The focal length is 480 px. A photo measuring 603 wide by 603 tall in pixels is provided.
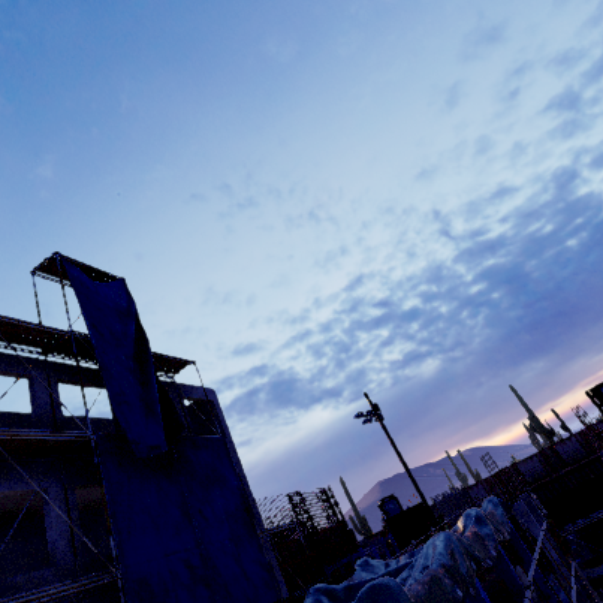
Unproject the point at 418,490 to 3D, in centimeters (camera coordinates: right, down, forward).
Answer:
(827, 1373, 4037)

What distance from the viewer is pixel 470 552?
436 cm

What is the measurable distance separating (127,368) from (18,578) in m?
7.41

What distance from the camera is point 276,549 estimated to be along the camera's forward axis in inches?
990

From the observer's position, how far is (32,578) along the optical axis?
45.1 ft

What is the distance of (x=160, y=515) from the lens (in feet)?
55.6

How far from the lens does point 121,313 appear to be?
2067 cm

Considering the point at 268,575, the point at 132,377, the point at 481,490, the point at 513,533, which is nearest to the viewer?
the point at 513,533

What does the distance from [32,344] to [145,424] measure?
517cm

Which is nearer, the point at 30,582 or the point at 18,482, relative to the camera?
the point at 30,582

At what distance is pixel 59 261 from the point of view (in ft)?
64.7

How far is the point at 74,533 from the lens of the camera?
15.6 metres

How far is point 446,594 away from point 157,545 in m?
15.0

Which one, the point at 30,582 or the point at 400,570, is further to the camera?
the point at 30,582

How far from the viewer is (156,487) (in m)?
17.4

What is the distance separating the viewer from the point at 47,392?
1730 centimetres

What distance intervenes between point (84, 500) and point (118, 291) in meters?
8.69

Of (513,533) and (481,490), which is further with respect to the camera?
(481,490)

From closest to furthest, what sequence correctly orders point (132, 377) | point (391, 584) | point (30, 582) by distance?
point (391, 584) → point (30, 582) → point (132, 377)

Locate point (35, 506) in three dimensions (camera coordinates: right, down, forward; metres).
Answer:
(-10.09, 7.50, 18.03)

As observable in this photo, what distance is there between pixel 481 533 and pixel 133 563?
41.7ft

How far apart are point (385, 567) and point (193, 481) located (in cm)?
1317

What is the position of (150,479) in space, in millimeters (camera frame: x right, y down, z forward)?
(-5461, 6064, 17299)
